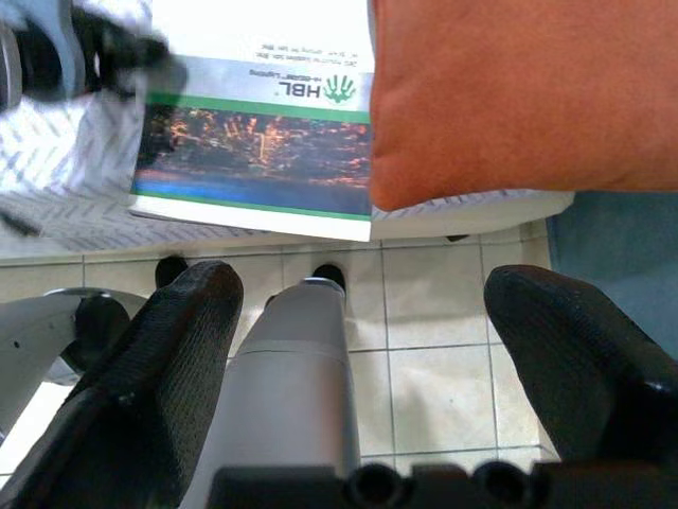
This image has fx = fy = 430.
How far is point (x=317, y=194) from me, looking through this camera?
Answer: About 350 millimetres
whats closer to the camera point (x=589, y=259) or point (x=78, y=133)
Answer: Point (x=78, y=133)
Which is nearest the camera out of point (x=381, y=372) and point (x=520, y=278)?
Answer: Point (x=520, y=278)
What's the camera's distance to point (x=397, y=374)?
Answer: About 769 millimetres
Any idea how far point (x=589, y=259) is from point (x=317, y=194)?
Answer: About 462 millimetres
How far is point (x=520, y=278) from point (x=42, y=199)?
Answer: About 422 millimetres
Not the pixel distance, the real one: how far is point (x=78, y=133) from point (x=397, y=374)?
Answer: About 614 millimetres
distance camera point (x=42, y=199)
Answer: About 380 millimetres
